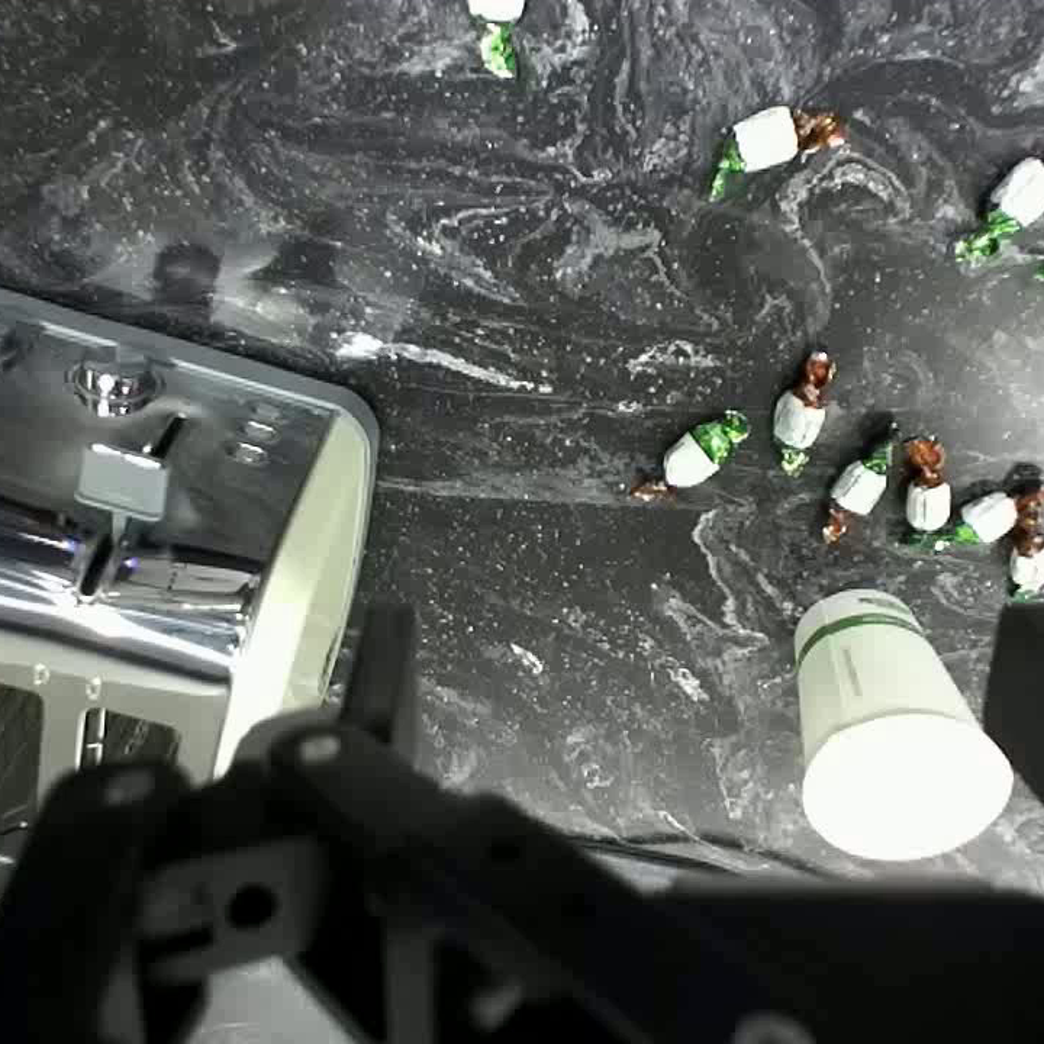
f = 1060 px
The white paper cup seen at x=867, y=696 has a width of 8.2 cm.
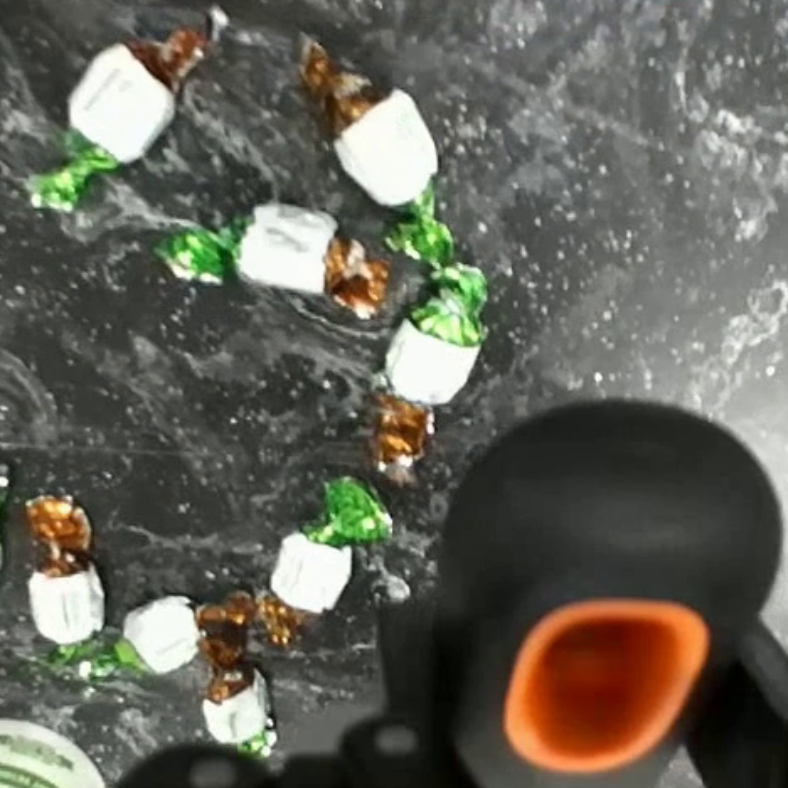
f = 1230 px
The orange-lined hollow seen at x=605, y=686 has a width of 2.2 cm.
